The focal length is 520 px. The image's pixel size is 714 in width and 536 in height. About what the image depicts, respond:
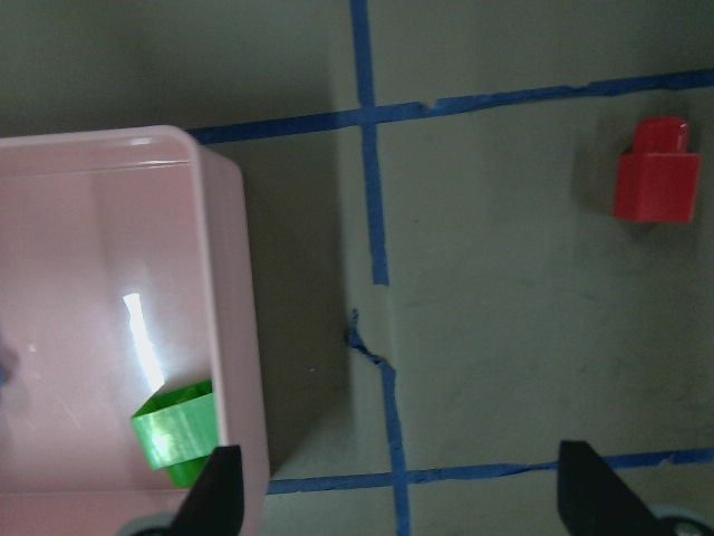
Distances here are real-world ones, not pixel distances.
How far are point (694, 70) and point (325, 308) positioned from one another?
25.8 cm

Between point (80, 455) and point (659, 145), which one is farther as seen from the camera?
point (80, 455)

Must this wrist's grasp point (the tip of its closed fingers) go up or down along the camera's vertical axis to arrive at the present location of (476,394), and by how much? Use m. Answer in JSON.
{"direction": "down", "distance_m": 0.024}

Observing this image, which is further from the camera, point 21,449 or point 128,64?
point 21,449

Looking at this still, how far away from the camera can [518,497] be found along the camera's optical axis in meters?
0.343

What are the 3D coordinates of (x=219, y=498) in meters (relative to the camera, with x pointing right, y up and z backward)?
(-0.034, -0.055, -0.121)

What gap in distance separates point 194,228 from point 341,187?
9.5 cm

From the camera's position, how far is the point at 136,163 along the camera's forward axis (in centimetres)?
31.2

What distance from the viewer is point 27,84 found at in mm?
311

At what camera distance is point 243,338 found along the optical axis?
0.944 ft

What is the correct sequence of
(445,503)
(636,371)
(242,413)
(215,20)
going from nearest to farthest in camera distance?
(242,413)
(215,20)
(636,371)
(445,503)

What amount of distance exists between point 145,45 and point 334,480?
29.9 cm

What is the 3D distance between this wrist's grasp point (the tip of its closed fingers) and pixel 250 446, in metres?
0.155

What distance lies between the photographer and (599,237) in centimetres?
31.2

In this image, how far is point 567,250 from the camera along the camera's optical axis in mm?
314

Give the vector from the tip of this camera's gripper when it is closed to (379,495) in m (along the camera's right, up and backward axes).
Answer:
(0.000, -0.095, -0.187)

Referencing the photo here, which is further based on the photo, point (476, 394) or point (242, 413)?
point (476, 394)

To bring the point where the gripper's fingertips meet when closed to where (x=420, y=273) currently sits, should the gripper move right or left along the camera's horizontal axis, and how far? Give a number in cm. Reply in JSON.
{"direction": "right", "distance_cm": 2.4}

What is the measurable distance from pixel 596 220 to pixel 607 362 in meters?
0.090

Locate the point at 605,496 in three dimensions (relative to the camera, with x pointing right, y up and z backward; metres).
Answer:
(0.055, -0.053, -0.117)

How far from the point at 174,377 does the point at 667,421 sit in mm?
320

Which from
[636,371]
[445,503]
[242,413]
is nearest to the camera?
[242,413]

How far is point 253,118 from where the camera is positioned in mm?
308

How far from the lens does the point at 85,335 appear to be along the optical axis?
33.3 cm

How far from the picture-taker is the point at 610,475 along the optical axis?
124mm

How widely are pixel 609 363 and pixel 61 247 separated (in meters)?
0.353

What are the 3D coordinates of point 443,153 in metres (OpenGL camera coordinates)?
(0.047, 0.066, -0.307)
